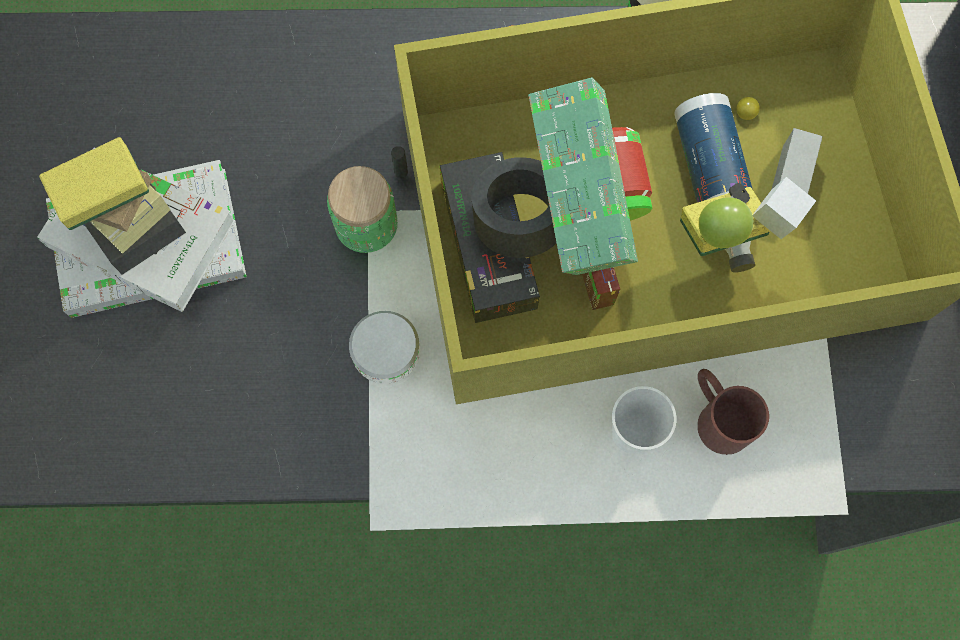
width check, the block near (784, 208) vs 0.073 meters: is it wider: No.
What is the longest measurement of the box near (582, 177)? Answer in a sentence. It's about 0.21 meters long.
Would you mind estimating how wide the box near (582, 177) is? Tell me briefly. roughly 0.08 meters
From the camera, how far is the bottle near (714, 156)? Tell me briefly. 1.39 meters from the camera.
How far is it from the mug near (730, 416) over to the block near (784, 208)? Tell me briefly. Roughly 0.26 meters in a straight line.
